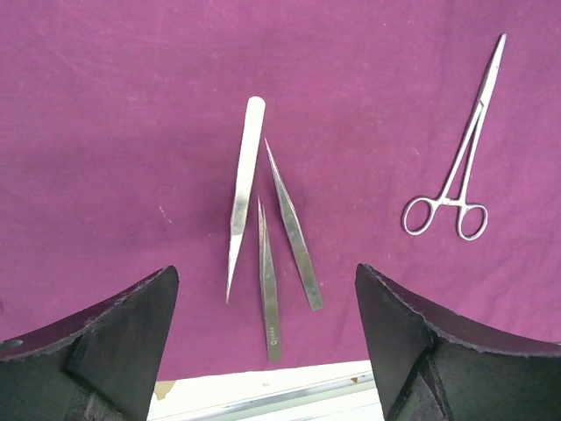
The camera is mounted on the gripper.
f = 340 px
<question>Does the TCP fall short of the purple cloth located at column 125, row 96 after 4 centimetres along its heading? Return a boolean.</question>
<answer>True</answer>
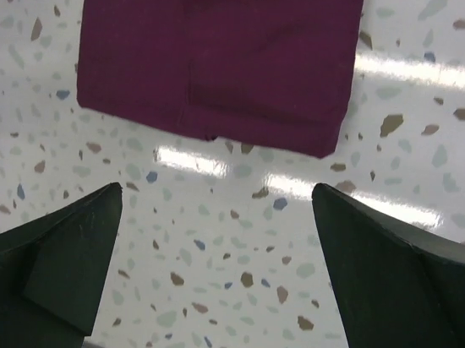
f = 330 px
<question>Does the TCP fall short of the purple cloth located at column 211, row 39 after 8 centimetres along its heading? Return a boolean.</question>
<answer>True</answer>
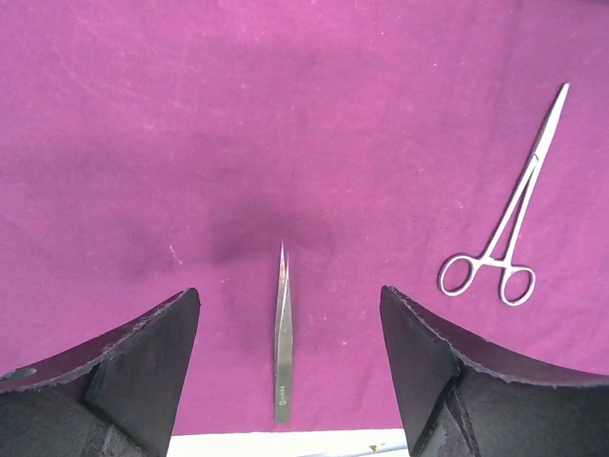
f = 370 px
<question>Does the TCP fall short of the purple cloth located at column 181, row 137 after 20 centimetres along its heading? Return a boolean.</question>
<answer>False</answer>
